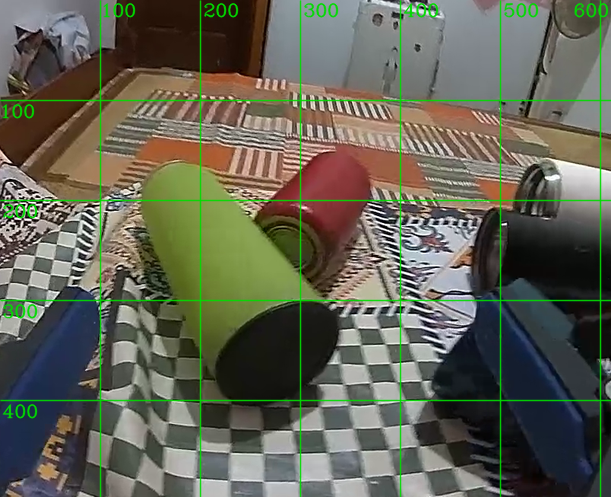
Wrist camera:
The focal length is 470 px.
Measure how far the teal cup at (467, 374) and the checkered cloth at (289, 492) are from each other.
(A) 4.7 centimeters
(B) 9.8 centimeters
(B) 9.8 centimeters
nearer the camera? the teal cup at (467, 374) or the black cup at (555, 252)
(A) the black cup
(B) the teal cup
(B) the teal cup
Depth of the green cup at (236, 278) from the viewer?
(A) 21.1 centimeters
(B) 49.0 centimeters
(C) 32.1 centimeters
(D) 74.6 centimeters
(A) 21.1 centimeters
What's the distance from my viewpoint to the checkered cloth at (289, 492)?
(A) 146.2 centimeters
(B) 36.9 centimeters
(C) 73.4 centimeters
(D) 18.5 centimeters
(D) 18.5 centimeters
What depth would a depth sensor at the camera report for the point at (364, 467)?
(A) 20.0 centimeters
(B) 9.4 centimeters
(A) 20.0 centimeters
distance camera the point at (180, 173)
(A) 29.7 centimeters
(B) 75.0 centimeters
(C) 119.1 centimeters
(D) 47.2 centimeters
(A) 29.7 centimeters
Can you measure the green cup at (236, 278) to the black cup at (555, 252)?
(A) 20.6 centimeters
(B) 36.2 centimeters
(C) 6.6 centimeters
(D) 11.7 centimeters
(A) 20.6 centimeters
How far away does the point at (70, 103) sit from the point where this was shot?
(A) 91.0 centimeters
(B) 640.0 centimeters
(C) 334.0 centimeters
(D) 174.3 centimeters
(A) 91.0 centimeters
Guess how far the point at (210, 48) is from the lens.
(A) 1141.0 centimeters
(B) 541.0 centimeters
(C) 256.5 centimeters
(C) 256.5 centimeters
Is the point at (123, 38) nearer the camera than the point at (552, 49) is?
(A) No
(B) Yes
(A) No
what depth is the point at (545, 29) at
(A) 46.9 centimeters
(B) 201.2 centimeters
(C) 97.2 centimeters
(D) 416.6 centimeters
(B) 201.2 centimeters
